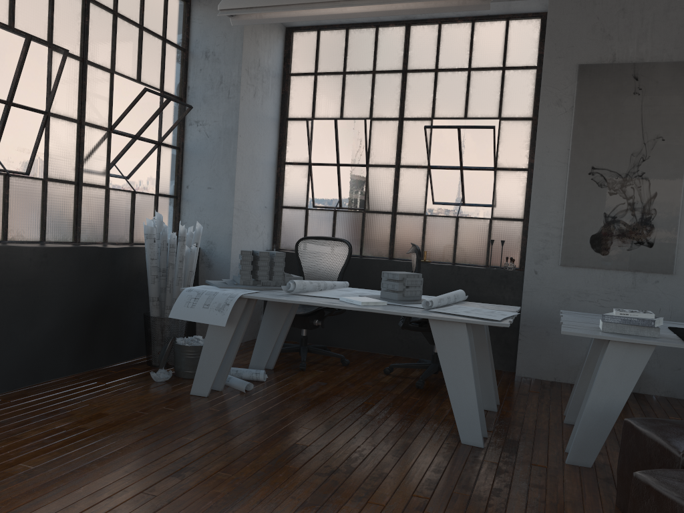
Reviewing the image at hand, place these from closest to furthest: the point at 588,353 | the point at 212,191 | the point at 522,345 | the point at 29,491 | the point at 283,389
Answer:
the point at 29,491 < the point at 588,353 < the point at 283,389 < the point at 522,345 < the point at 212,191

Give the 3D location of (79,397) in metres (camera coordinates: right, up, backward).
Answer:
(-1.62, -0.77, -3.65)

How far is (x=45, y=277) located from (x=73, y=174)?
2.97 ft

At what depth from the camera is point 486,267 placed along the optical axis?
535cm

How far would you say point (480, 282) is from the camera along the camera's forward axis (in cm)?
533

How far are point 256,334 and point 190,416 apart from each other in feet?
8.45

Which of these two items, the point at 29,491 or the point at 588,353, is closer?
the point at 29,491

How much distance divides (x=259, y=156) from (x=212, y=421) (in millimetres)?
3092

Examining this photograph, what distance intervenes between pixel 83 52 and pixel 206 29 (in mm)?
1400

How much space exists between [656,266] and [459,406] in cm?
244

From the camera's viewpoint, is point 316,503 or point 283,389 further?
point 283,389

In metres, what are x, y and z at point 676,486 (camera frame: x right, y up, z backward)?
(1.04, -0.67, -1.85)

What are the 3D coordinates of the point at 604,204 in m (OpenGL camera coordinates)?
(2.13, 0.55, -4.79)

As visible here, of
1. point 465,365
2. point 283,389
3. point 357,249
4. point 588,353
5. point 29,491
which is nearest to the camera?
point 29,491

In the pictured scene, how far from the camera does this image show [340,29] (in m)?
5.86

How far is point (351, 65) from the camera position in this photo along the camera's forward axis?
5.83 m

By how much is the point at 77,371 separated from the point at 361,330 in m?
2.58

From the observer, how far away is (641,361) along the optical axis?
117 inches

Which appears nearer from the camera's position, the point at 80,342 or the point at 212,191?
the point at 80,342

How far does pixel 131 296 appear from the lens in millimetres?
4676

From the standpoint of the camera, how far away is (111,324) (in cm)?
448

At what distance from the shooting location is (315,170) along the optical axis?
6026mm

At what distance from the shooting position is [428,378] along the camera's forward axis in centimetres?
478
